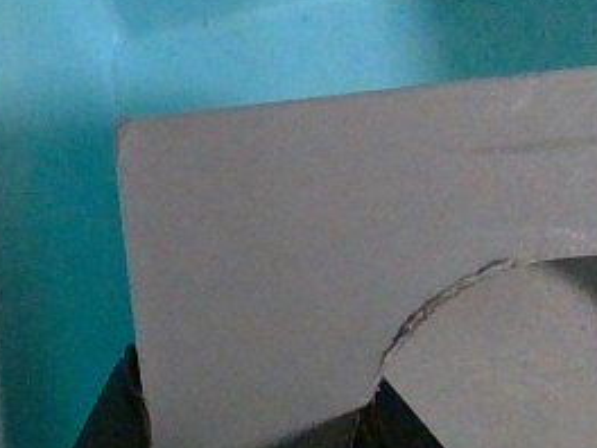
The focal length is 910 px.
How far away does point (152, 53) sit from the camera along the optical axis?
26.6 centimetres

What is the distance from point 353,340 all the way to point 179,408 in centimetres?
1.8

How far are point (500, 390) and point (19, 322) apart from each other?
0.08 metres

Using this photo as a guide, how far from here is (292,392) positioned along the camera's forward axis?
8.9 centimetres

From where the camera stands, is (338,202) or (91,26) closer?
(338,202)

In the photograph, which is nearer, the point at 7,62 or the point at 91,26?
the point at 7,62

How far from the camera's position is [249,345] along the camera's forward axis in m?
0.09

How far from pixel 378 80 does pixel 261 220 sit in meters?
0.18

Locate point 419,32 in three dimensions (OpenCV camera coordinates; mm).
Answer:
(34, -55, 267)

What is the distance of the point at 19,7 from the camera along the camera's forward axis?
18.1 centimetres

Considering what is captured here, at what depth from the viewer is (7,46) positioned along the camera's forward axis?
0.17 metres

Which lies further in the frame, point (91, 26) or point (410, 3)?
point (410, 3)

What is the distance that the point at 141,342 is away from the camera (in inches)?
3.44

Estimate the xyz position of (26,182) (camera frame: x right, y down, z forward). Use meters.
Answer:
(-0.051, -0.008, 0.165)

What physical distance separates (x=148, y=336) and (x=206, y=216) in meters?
0.01

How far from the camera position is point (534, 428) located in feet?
0.35

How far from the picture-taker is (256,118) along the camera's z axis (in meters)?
0.09
